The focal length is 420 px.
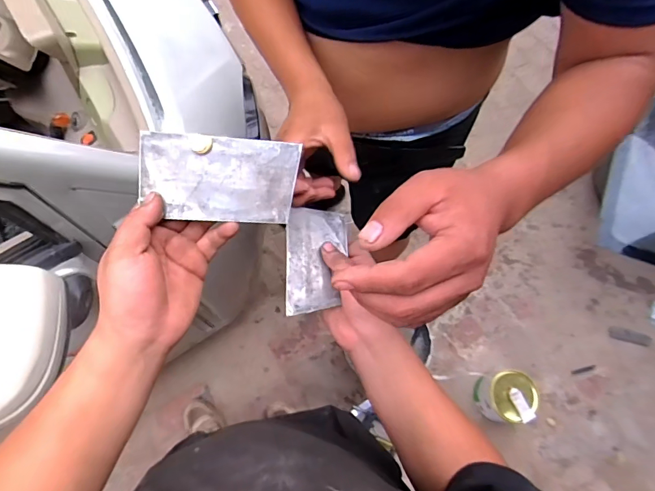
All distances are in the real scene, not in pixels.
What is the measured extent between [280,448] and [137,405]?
14.1 cm

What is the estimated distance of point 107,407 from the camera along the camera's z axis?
325 mm

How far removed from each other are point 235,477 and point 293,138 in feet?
1.120

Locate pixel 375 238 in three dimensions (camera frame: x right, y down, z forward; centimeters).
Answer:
(3.1, -0.4, 27.2)

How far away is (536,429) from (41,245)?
1518mm

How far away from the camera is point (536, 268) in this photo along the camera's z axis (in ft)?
5.193

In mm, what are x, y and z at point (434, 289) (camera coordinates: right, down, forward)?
(68, 28, 268)

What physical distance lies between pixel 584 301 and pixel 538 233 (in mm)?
363

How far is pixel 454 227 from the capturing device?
271mm

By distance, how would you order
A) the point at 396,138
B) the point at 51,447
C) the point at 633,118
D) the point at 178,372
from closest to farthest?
1. the point at 51,447
2. the point at 633,118
3. the point at 396,138
4. the point at 178,372

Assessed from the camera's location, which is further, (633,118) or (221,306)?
(221,306)

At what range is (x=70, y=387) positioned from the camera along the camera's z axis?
1.044 ft

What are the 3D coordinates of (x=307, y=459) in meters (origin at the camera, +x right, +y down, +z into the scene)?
(-0.019, 0.195, 0.376)

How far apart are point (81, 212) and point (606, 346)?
5.466 feet

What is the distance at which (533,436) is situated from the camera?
1.408 metres

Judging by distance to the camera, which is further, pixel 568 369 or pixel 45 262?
pixel 568 369

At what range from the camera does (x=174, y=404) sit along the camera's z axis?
4.578 feet

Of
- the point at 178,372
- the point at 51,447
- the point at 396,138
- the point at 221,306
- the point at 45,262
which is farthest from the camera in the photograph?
the point at 178,372

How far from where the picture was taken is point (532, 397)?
4.257 feet

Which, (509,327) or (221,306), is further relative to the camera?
(509,327)

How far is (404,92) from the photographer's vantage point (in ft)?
2.022

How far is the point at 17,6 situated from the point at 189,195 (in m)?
0.526

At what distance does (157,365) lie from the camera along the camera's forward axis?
0.350 meters
